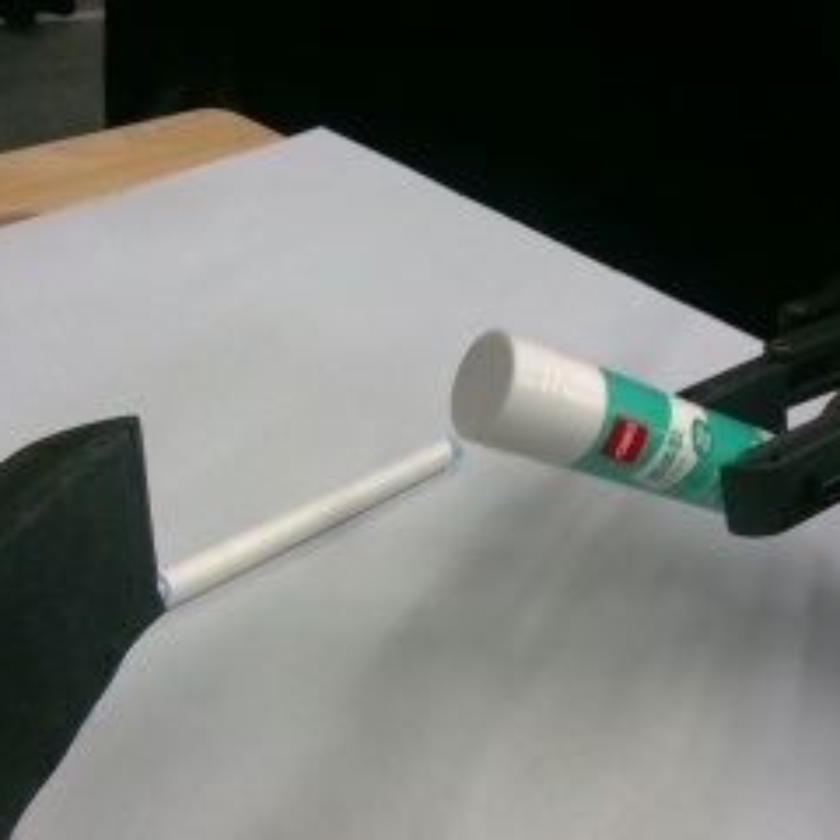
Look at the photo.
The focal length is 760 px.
To pass between the white stick near (246, 551) and the glue stick near (544, 407) without going around either, which side of the white stick near (246, 551) should the fingers skim past, right or left? Answer: Right
To bring the camera into contact with one of the white stick near (246, 551) or the glue stick near (544, 407), which needs less travel? Answer: The glue stick
In OpenGL-style texture coordinates with v = 0 at the bottom of the image, which has the greater v, the white stick near (246, 551) or the glue stick near (544, 407)? Answer: The glue stick
A horizontal scan of the image sees the white stick near (246, 551) before the glue stick near (544, 407). At which edge, right or left, does the scan finish? Answer: Right
A caption banner slides in from one edge of the photo. From which edge, bottom or top, must it come to cover the glue stick near (544, 407) before the white stick near (246, 551)? Answer: Top
